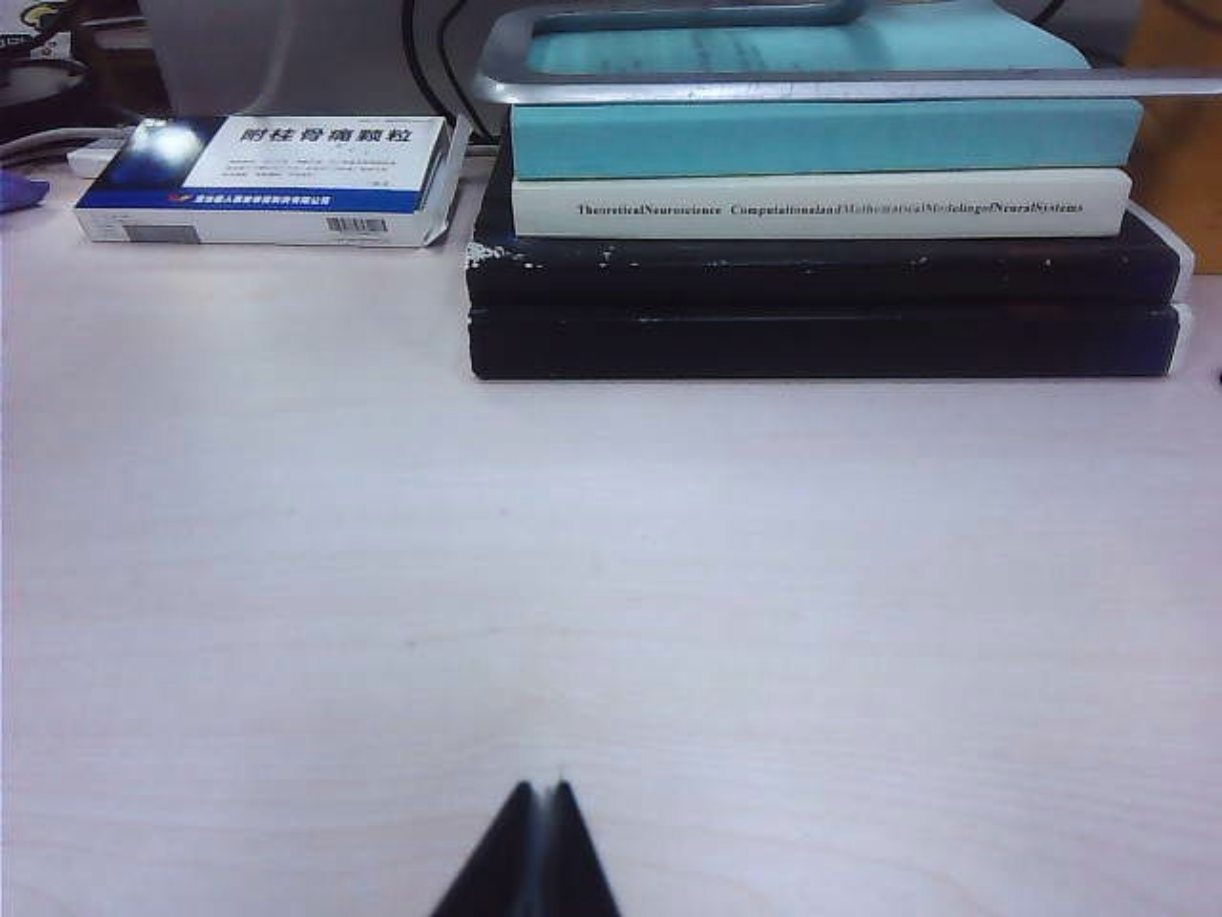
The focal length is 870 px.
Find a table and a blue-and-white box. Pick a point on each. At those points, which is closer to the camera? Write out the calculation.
Table: pixel (631, 574), depth ≈ 28.0 cm
Blue-and-white box: pixel (268, 178), depth ≈ 47.7 cm
Comparison: 28.0 < 47.7
Answer: table
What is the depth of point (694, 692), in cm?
24.5
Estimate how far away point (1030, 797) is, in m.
0.220
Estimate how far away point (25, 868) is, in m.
0.206
